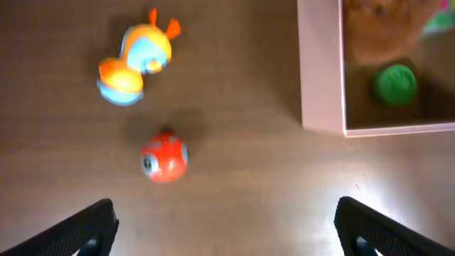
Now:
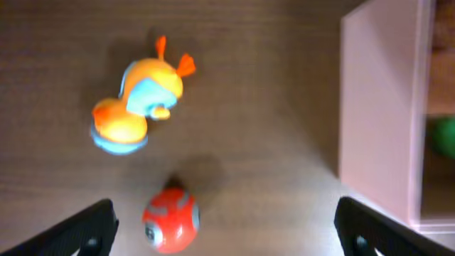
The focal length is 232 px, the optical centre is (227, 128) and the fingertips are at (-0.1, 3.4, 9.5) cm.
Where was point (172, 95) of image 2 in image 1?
[163, 51]
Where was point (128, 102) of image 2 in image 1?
[128, 58]
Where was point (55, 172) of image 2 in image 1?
[65, 126]
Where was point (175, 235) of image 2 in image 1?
[168, 166]
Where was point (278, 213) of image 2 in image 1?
[255, 156]
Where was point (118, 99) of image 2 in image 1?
[119, 57]
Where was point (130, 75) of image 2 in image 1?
[128, 36]
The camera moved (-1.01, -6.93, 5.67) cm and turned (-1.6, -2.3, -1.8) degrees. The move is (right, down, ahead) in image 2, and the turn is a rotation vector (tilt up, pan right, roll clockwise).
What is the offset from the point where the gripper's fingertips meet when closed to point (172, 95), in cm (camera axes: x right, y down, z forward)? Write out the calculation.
Same point in image 1: (163, 51)
Lens distortion: small
Without the rotation = (163, 51) rotated by (1.6, 2.3, 1.8) degrees = (175, 43)
Parallax in y = 43 - 95 = -52 px
Pixels from centre = 43 - 128 = -85 px
Depth = (focal length · move down - pixels from centre · move ahead) / parallax = (232 · (-6.93) - (-85) · 5.67) / (-52) = (-1607.76 - (-481.95)) / (-52) = -1125.81 / (-52) = 21.7 cm
Right of the camera = (x - centre x) · depth / focal length = (172 - 227) · 21.7 / 232 = -5.1 cm
Down from the camera = (y - centre y) · depth / focal length = (95 - 128) · 21.7 / 232 = -3.1 cm
From the fingertips = (right, down, depth) - fingertips = (-5.1, -3.1, 21.7) - (-0.1, 3.4, 9.5) = (-5.0, -6.5, 12.2) cm
Is that point where the fingertips would close? no
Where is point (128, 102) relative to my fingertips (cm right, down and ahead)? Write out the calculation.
Same point in image 1: (128, 58)
Lens distortion: small
Without the rotation = (128, 58) rotated by (1.6, 2.3, 1.8) degrees = (140, 49)
Parallax in y = 49 - 102 = -53 px
Pixels from centre = 49 - 128 = -79 px
Depth = (focal length · move down - pixels from centre · move ahead) / parallax = (232 · (-6.93) - (-79) · 5.67) / (-53) = (-1607.76 - (-447.93)) / (-53) = -1159.83 / (-53) = 21.9 cm
Right of the camera ≈ -9.5 cm
Down from the camera ≈ -2.5 cm
From the fingertips = (right, down, depth) - fingertips = (-9.5, -2.5, 21.9) - (-0.1, 3.4, 9.5) = (-9.4, -5.9, 12.4) cm
Is that point where the fingertips would close? no
